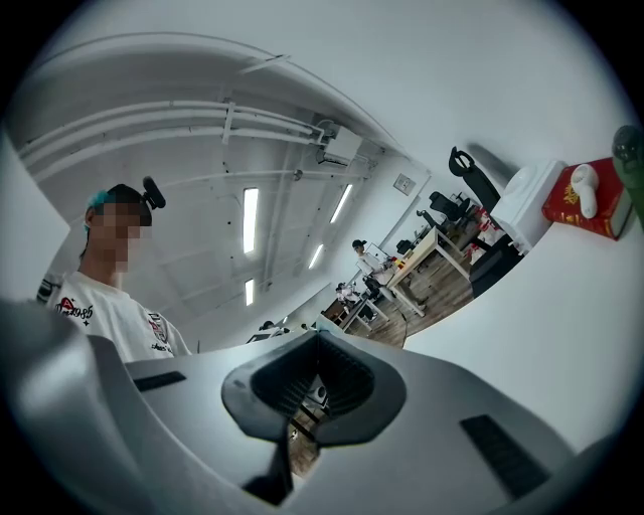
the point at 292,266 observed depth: 5.904 m
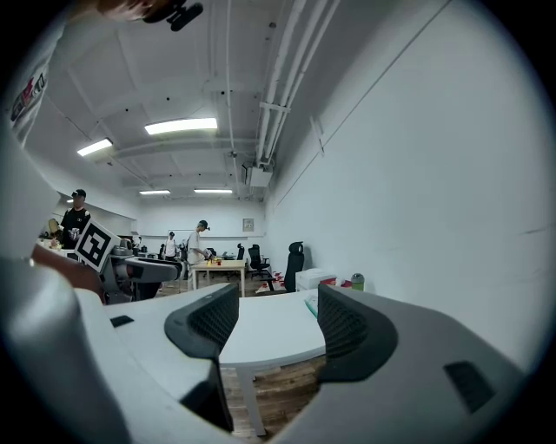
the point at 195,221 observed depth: 4.780 m
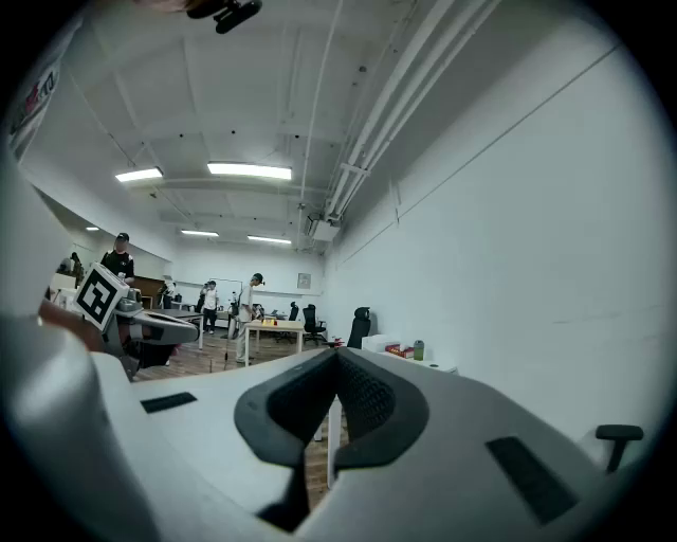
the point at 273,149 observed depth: 2.355 m
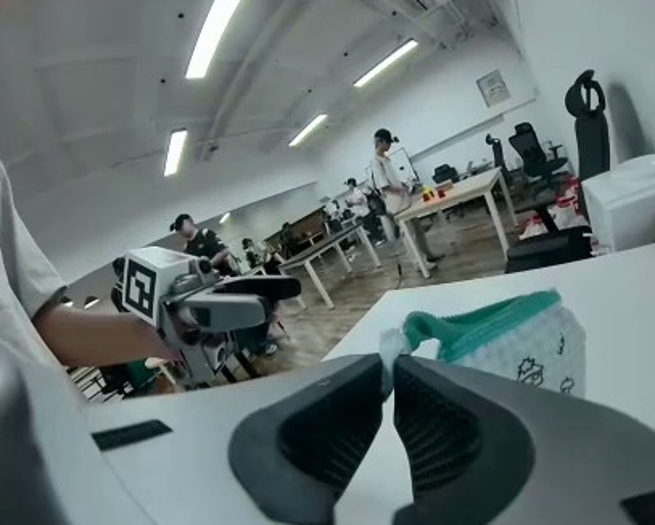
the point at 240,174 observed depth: 5.250 m
